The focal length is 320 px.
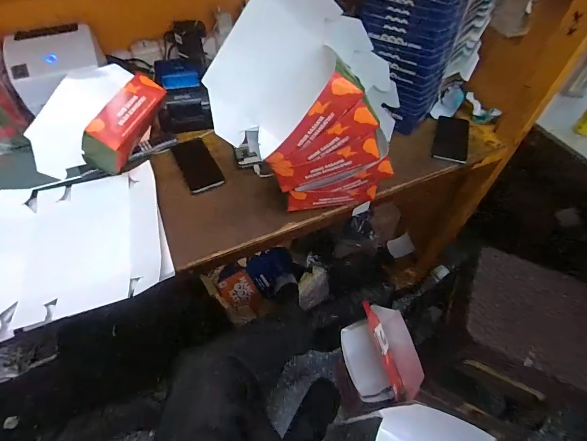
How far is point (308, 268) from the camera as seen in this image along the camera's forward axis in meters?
1.085

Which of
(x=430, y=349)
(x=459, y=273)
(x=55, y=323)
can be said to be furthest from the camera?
(x=430, y=349)

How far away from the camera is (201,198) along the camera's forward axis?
0.656 meters

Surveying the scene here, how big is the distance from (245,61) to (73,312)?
18.90 inches

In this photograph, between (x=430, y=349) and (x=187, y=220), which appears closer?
(x=187, y=220)

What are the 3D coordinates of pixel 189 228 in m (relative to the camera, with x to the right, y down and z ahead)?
(-0.209, 0.015, 0.640)

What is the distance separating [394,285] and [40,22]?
138.4 cm

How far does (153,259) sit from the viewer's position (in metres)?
0.526

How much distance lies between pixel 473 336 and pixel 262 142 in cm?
84.2

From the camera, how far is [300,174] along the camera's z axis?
54.1 centimetres

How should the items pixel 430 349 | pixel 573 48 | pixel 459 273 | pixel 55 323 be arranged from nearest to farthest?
pixel 55 323 < pixel 573 48 < pixel 459 273 < pixel 430 349

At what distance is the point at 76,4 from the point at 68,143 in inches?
16.88

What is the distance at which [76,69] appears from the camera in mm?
676

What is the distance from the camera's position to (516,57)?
0.700 meters

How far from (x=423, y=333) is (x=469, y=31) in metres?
0.951

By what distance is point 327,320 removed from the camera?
45.93 inches

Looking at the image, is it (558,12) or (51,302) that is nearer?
(51,302)

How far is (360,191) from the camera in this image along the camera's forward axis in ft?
1.993

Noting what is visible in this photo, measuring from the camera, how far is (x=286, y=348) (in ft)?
3.187

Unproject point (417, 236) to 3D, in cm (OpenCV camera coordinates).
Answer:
(44.7, 5.6, 115.0)

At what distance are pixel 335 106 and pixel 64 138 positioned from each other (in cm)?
56.1

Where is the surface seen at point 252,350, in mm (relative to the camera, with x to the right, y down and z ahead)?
(-130, 411, 1012)

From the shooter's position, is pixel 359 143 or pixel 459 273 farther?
pixel 459 273
